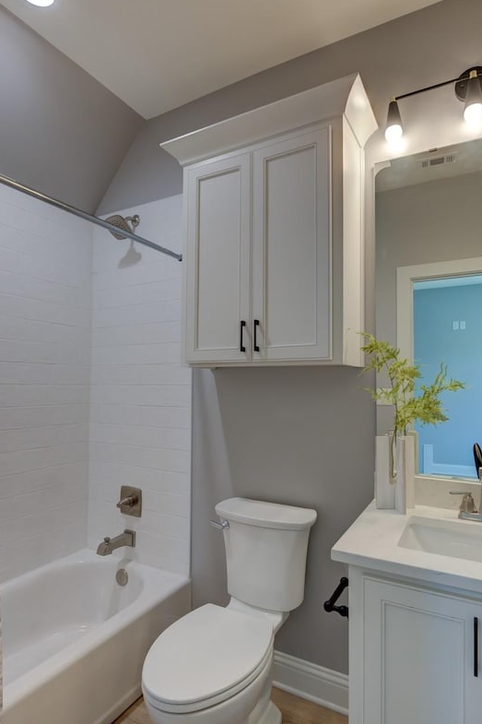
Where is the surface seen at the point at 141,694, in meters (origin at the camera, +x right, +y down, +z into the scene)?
(-0.43, 1.43, 1.80)

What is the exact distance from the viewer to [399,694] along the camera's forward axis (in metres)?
1.08

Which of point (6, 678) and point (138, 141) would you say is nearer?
point (6, 678)

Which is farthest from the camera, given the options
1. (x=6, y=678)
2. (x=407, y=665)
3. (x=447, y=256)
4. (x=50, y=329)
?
(x=50, y=329)

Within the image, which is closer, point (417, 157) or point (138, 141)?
point (417, 157)

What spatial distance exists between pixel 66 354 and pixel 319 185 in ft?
5.42

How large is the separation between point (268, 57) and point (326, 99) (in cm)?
67

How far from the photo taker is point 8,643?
1.94 meters

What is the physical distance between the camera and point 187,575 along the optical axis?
6.84 ft

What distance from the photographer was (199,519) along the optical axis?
2.07 m

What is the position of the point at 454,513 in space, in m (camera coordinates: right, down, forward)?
(0.73, 0.52, 1.43)

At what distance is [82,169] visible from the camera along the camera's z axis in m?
2.30

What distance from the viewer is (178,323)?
7.21 feet

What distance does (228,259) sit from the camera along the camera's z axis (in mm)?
1696

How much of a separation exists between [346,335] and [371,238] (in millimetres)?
468

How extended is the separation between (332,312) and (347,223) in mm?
336

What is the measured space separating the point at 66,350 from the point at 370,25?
2.11m

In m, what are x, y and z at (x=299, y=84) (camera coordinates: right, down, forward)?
(0.26, -1.25, 1.90)

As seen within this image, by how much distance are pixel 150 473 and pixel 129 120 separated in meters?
1.91

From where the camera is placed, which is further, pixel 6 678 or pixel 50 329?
pixel 50 329

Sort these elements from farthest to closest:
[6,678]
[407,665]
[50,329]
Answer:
[50,329] → [6,678] → [407,665]

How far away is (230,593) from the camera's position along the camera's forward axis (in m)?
1.74

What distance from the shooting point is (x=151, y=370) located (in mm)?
2270
